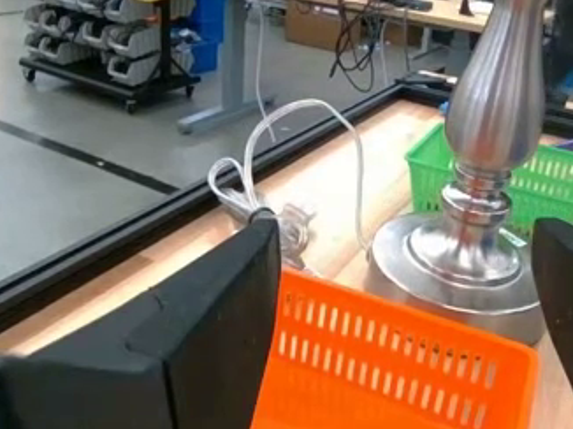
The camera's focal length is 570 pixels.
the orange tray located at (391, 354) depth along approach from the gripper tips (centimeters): 14
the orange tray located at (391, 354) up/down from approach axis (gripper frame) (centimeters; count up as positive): -14
